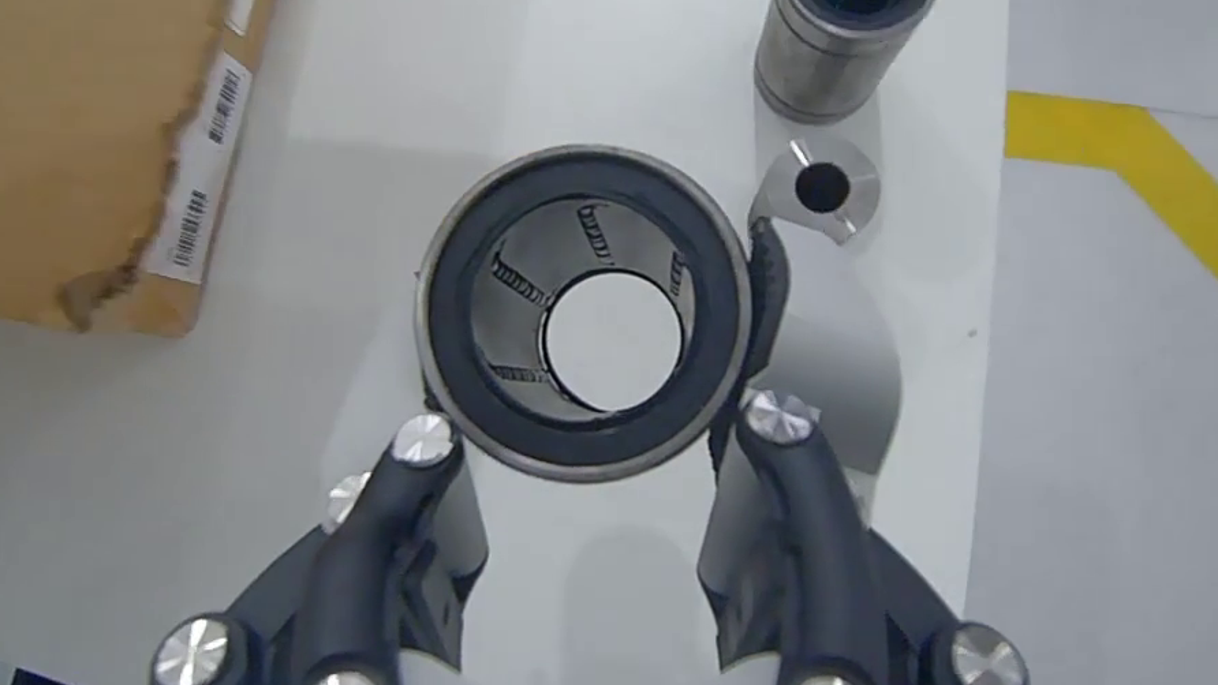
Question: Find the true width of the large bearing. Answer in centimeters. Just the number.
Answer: 5.1

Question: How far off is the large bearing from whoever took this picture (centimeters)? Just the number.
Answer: 11.5

